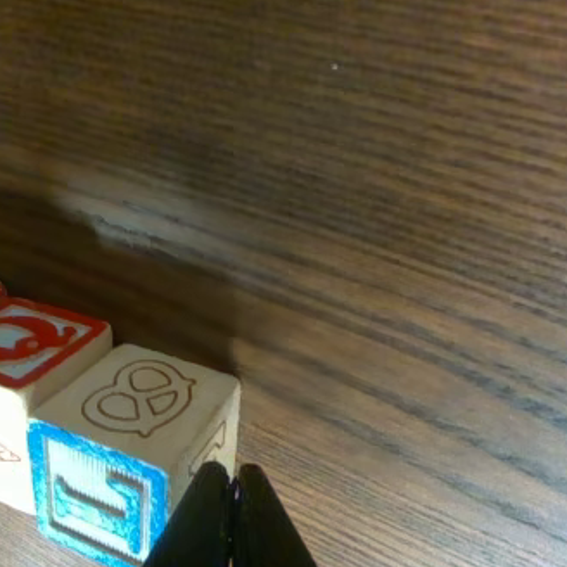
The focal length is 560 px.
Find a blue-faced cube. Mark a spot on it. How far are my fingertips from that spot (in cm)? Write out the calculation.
Where the fingertips would meet: pixel (227, 492), depth: about 9.5 cm
Blue-faced cube: pixel (139, 420), depth: about 10.0 cm
Ahead = object depth - fingertip depth = 10.0 - 9.5 = 0.5 cm
Right of the fingertips: about -1.6 cm
Down from the fingertips: about -1.1 cm
Distance = sqrt(ahead^2 + right^2 + down^2) = sqrt(0.5^2 + (-1.6)^2 + (-1.1)^2) = 2.0 cm
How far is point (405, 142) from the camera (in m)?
0.086
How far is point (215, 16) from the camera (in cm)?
9.1
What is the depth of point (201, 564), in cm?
6.1
